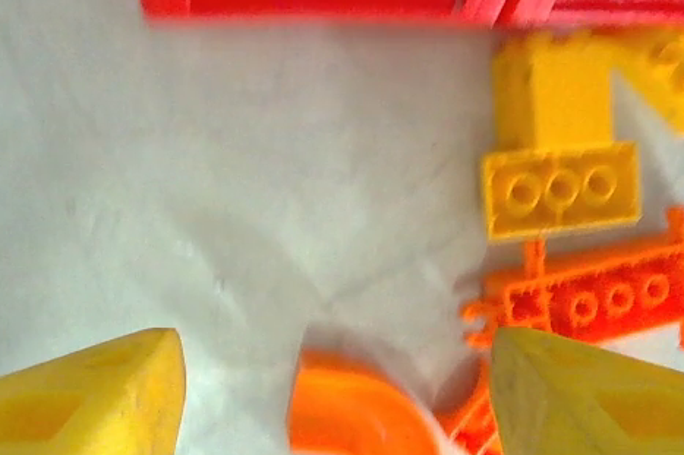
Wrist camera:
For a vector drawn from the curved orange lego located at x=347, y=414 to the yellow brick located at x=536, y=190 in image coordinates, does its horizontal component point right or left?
Right
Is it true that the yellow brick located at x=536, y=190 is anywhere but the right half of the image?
No
